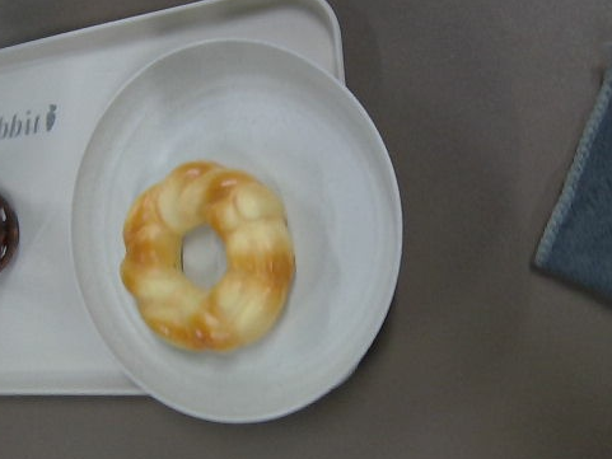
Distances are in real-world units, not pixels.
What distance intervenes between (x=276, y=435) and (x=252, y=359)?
48 mm

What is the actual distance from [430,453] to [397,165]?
14.7 cm

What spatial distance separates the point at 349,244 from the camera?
0.296 metres

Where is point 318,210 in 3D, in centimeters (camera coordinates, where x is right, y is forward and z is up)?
(0.7, 30.7, 1.0)

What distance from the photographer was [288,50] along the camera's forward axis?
29.6cm

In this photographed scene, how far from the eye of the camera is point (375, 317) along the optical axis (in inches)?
11.04

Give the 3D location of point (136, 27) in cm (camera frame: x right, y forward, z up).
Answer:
(-9.7, 34.2, 11.6)

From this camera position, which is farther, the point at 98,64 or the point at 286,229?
the point at 98,64

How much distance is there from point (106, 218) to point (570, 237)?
0.244 meters

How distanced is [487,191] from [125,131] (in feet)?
0.659

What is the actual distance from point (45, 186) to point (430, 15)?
24.7cm

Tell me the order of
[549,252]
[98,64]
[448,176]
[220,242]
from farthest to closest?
[98,64]
[220,242]
[448,176]
[549,252]

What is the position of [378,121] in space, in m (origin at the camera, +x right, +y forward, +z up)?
(0.037, 0.305, 0.056)

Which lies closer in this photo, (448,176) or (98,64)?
(448,176)

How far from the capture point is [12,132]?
375mm

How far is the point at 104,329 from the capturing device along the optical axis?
32.6 cm

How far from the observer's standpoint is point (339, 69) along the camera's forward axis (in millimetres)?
301

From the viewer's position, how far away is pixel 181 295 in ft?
1.001

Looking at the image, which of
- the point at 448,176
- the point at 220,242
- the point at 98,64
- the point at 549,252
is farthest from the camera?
the point at 98,64

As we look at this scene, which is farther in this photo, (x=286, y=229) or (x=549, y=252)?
(x=286, y=229)

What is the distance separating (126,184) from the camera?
0.338 metres

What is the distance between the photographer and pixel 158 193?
310 millimetres

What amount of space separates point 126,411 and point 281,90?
208mm
